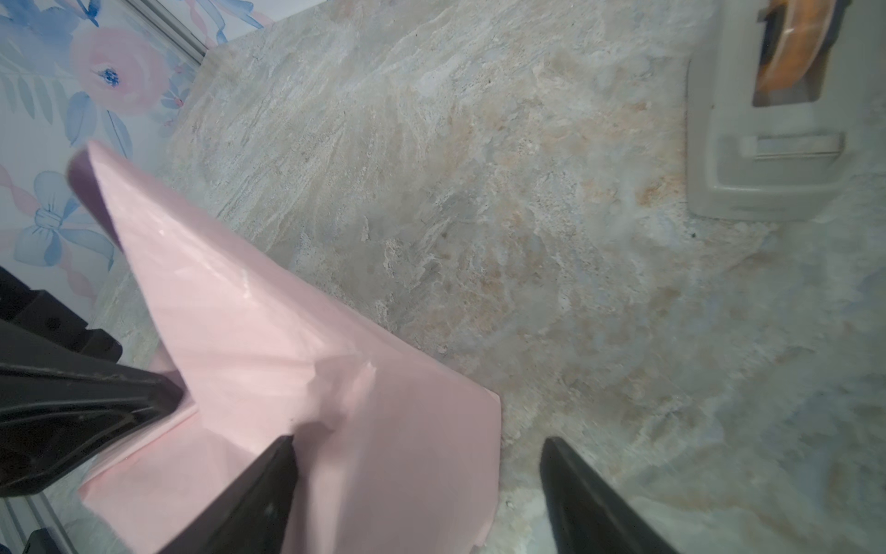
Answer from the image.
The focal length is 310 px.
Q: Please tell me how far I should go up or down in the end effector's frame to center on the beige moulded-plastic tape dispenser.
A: Viewed through the wrist-mounted camera, the beige moulded-plastic tape dispenser is displaced vertically from the gripper's boresight by 0.107 m up.
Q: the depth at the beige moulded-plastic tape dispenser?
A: From the lens, the beige moulded-plastic tape dispenser is about 0.140 m away.
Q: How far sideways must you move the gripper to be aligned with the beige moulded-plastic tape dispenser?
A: Measured left/right from the fingertips, the beige moulded-plastic tape dispenser sits 0.167 m to the right.
